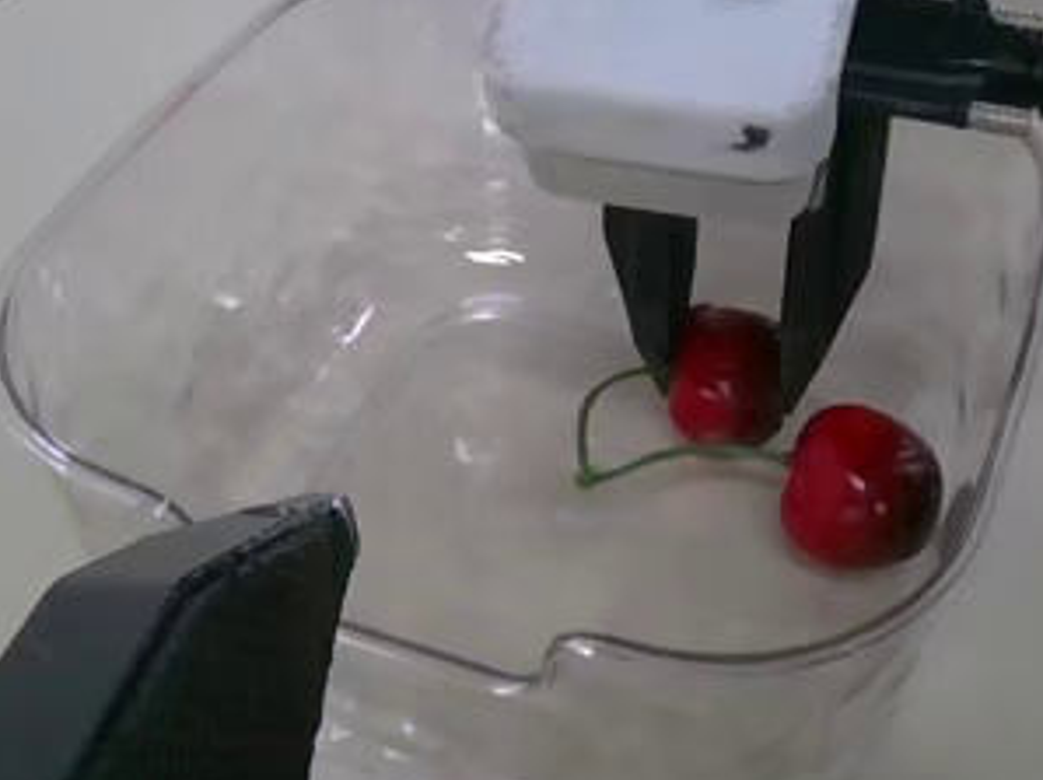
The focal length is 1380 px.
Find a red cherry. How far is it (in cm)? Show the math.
Position in the image: (862, 491)
Edges: (861, 407), (861, 568)
Size in pixels = 568 - 407 = 161 px
Physical size ≈ 3.0 cm
Depth = focal length × physical size / size in pixels = 1380 × 3.0 / 161 = 25.7 cm
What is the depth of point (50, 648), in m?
0.07
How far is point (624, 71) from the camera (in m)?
0.17
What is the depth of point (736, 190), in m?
0.18
